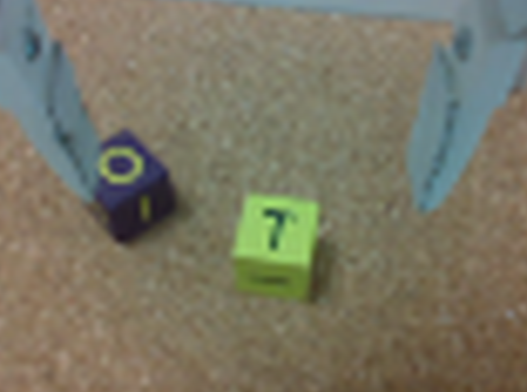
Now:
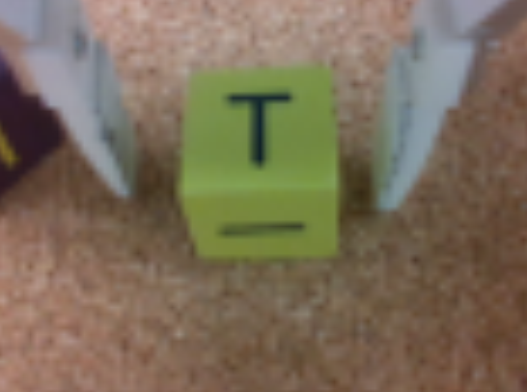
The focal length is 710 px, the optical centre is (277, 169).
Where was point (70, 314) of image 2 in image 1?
[159, 303]
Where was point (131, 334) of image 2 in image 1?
[187, 319]
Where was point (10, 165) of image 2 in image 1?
[141, 220]
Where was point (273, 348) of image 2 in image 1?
[256, 340]
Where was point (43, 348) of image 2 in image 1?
[144, 317]
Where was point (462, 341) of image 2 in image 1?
[352, 356]
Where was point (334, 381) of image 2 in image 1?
[283, 362]
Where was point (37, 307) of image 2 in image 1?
[143, 296]
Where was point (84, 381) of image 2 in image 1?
[161, 337]
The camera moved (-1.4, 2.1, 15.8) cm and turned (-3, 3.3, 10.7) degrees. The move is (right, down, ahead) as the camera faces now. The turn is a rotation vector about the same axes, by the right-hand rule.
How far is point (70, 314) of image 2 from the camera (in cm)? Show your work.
Match in image 1: (159, 303)
Lens distortion: small
Corrected for the turn = (159, 303) rotated by (3, -3.3, -10.7) degrees = (142, 290)
Shift in x = 142 - 70 = 72 px
Pixels from centre = 142 - 277 = -135 px
Depth = (focal length · move right - pixels from centre · move ahead) / shift = (710 · (-1.4) - (-135) · 15.8) / 72 = (-994 - (-2133)) / 72 = 1139 / 72 = 15.8 cm
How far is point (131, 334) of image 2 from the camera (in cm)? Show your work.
Match in image 1: (187, 319)
Lens distortion: small
Corrected for the turn = (187, 319) rotated by (3, -3.3, -10.7) degrees = (172, 300)
Shift in x = 172 - 131 = 41 px
Pixels from centre = 172 - 277 = -105 px
Depth = (focal length · move right - pixels from centre · move ahead) / shift = (710 · (-1.4) - (-105) · 15.8) / 41 = (-994 - (-1659)) / 41 = 665 / 41 = 16.2 cm
